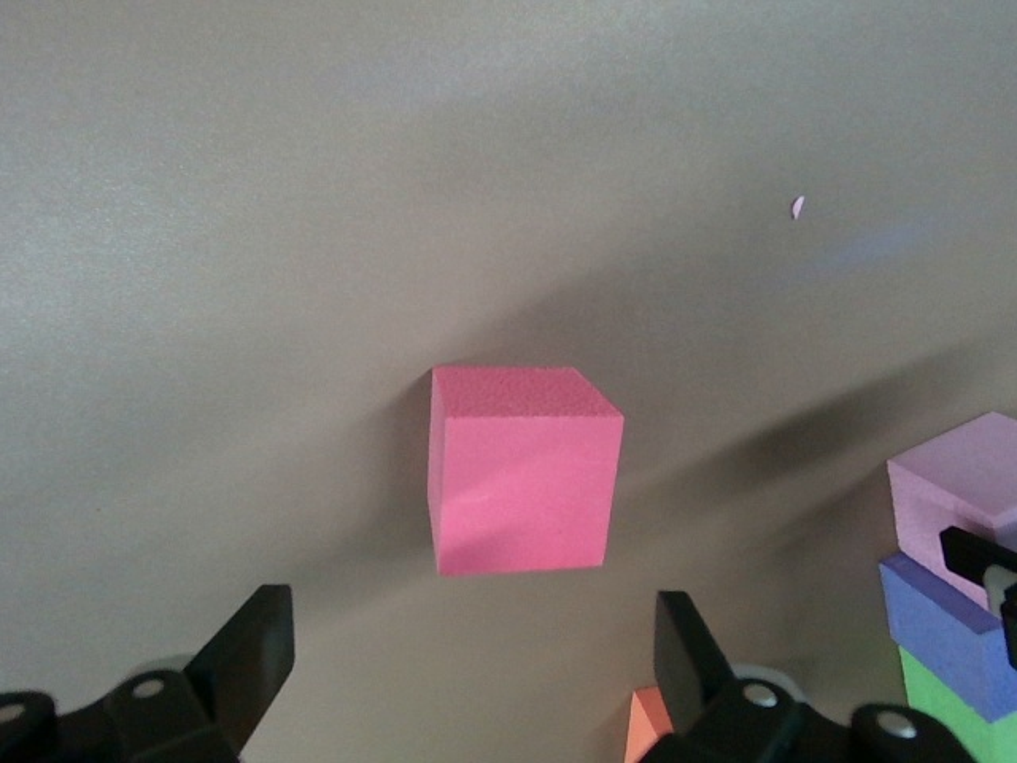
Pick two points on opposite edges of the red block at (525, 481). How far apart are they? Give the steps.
Physical size ≈ 7.9 cm
Edges: (525, 367), (525, 571)
Size in the image = 571 - 367 = 204 px
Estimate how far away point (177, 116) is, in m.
0.20
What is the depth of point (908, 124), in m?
0.26
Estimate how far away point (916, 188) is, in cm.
26.5
